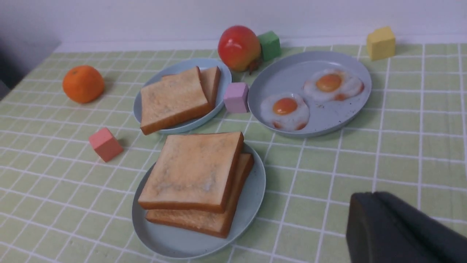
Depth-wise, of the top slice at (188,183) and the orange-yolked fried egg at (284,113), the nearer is the top slice.
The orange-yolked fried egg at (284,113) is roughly 8 cm across.
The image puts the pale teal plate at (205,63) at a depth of 63 cm.
